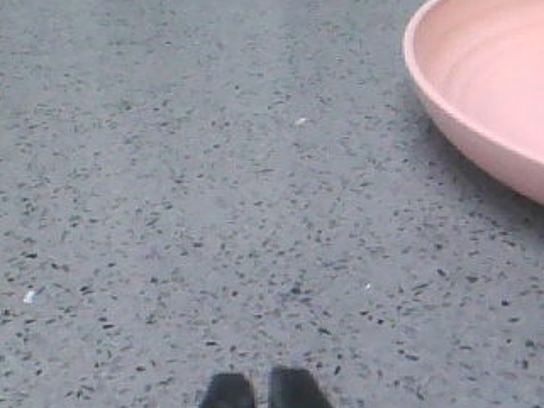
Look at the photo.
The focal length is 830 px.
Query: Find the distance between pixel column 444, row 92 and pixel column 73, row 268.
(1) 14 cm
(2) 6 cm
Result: (1) 14 cm
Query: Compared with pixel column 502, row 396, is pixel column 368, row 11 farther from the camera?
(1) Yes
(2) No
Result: (1) Yes
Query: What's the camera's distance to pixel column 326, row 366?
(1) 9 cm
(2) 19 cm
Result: (2) 19 cm
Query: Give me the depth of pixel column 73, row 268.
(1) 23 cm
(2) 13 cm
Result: (1) 23 cm
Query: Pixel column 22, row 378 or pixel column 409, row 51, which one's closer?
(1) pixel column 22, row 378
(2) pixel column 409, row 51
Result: (1) pixel column 22, row 378
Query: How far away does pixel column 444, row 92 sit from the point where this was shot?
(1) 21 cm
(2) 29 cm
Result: (2) 29 cm
